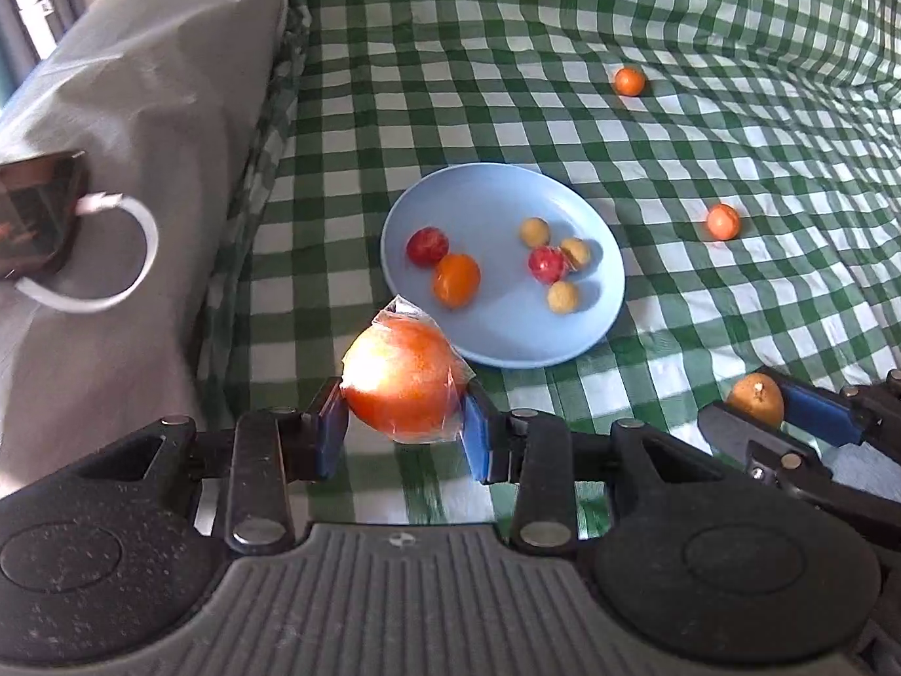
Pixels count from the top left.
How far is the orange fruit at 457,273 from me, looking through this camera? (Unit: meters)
Approximately 0.355 meters.
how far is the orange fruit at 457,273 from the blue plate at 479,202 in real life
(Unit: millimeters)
Approximately 97 millimeters.
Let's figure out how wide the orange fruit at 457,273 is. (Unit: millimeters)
Approximately 36 millimeters.
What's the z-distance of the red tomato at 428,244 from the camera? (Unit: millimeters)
Approximately 376 millimeters.
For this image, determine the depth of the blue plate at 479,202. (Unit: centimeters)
Approximately 42.5 centimeters.
